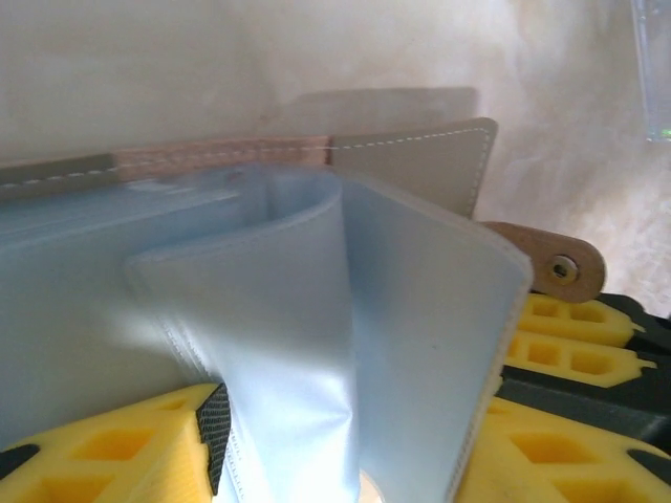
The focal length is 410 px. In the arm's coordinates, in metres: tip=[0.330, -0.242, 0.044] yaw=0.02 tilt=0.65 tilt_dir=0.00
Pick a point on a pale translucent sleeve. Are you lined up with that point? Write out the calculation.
Pale translucent sleeve: at (315, 315)
Spot straight below the gripper: (312, 385)
Error right in the picture ≈ 0.002 m
Error up in the picture ≈ 0.019 m
Picture right, in the arm's axes = (cos(yaw), sin(yaw)) = (cos(0.02), sin(0.02)) = (1.000, 0.020)
Picture up, in the arm's axes = (-sin(yaw), cos(yaw)) = (-0.020, 1.000)
Move = error right * picture right + error up * picture up = 0.002 * (1.000, 0.020) + 0.019 * (-0.020, 1.000) = (0.002, 0.019) m
Target = tip + move = (0.330, -0.242) + (0.002, 0.019) = (0.332, -0.223) m
Distance to move = sqrt(0.002^2 + 0.019^2) = 0.019 m
Lined up (within 0.02 m)? 0.019 < 0.02, so yes
